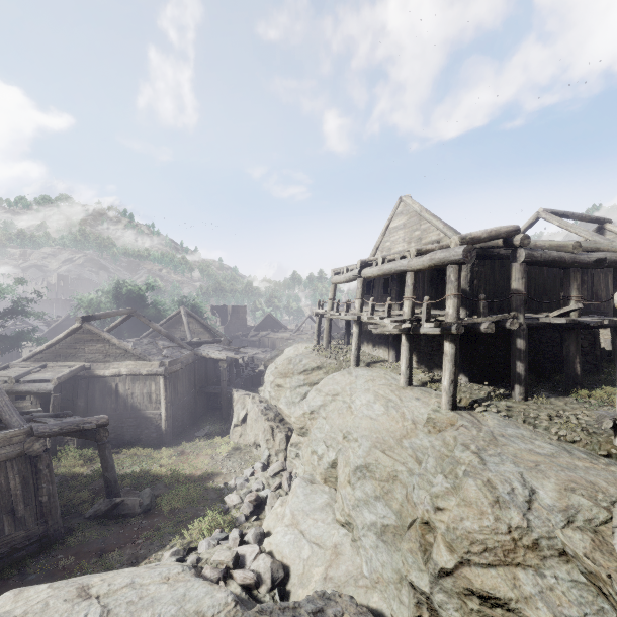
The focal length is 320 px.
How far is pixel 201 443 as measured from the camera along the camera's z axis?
19036 mm

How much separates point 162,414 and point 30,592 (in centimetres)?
1225

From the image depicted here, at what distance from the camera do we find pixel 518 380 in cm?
1000

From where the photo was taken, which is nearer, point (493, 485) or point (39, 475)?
point (493, 485)

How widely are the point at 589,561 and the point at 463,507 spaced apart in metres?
1.71

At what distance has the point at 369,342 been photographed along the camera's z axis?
1945 cm

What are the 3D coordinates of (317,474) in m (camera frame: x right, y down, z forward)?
(0.30, 5.80, 11.36)

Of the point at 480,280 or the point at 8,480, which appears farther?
the point at 480,280

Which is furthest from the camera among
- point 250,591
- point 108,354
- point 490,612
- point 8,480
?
point 108,354

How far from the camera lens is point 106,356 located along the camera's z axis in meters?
19.5

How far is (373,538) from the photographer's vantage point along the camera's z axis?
7.90 meters

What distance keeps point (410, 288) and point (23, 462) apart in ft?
45.5

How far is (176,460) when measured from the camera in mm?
16821

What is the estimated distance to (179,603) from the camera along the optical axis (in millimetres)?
6686

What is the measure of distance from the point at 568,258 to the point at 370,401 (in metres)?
8.20

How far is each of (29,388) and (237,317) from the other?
160ft

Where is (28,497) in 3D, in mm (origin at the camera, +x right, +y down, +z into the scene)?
(-8582, 5798, 10082)

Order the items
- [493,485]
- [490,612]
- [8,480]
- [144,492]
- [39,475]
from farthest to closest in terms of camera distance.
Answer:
1. [144,492]
2. [39,475]
3. [8,480]
4. [493,485]
5. [490,612]

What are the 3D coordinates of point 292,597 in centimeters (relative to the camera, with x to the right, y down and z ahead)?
(-37, 695, 789)

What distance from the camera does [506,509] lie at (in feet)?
18.2

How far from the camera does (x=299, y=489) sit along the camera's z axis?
1056cm

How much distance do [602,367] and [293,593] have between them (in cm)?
1486

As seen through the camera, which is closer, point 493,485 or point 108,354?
point 493,485
